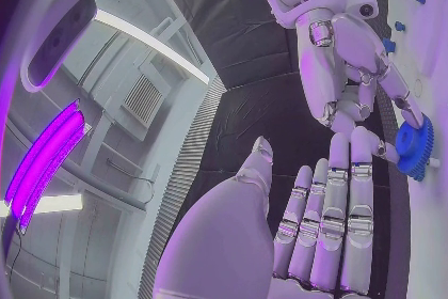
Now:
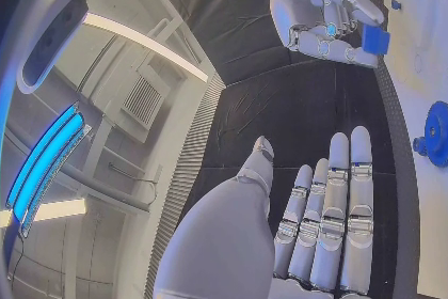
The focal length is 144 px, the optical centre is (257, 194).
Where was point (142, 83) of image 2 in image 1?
[143, 81]
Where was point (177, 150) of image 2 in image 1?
[176, 150]
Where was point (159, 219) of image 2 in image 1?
[155, 219]
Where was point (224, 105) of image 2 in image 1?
[224, 108]
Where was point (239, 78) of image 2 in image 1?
[240, 82]
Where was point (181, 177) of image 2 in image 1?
[179, 178]
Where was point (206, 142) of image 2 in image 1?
[205, 144]
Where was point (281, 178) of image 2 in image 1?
[278, 186]
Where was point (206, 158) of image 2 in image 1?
[204, 160]
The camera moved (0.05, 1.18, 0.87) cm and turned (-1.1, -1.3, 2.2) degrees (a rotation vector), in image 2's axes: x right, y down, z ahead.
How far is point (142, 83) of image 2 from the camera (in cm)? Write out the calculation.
Match in image 1: (143, 81)
Lens distortion: too large to triangulate
Depth by eye ~ 136.6 cm
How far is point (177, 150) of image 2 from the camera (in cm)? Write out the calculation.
Match in image 1: (176, 150)
Lens distortion: too large to triangulate
Depth by eye ~ 146.8 cm
